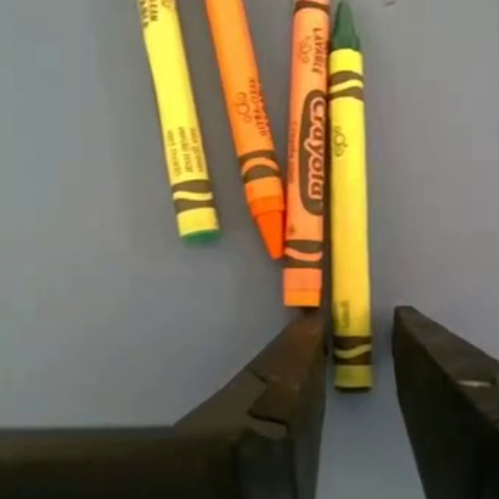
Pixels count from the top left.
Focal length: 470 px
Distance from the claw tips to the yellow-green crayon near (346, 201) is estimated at 33 mm.
